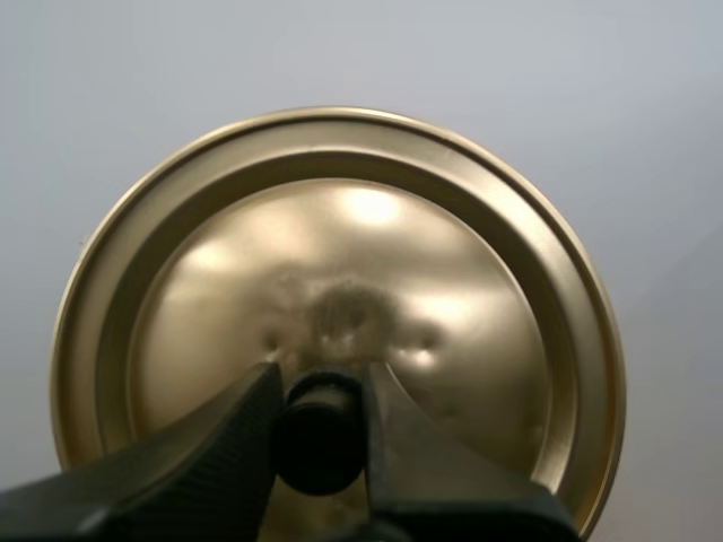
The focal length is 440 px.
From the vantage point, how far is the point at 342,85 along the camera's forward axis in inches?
18.30

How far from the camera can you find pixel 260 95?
46.1cm

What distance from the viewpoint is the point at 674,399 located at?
545 mm

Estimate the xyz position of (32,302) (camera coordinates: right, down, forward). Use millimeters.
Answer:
(-369, 35, 476)

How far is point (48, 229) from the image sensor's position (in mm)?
465

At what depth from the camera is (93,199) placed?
18.19 inches

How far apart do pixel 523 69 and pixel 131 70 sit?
0.414m

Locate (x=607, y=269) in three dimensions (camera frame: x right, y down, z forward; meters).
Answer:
(0.274, -0.001, 0.504)

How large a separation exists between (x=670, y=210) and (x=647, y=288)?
0.302 ft

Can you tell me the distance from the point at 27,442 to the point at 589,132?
0.730 meters

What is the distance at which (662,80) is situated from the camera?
18.68 inches

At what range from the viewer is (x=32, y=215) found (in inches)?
18.25

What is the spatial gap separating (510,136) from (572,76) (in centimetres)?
9.3

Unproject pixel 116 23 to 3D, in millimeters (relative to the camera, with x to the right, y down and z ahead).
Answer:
(-261, -256, 450)

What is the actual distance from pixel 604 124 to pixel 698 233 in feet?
0.557

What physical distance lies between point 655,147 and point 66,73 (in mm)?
637

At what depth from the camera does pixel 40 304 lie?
0.476 m

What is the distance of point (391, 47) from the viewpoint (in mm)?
463
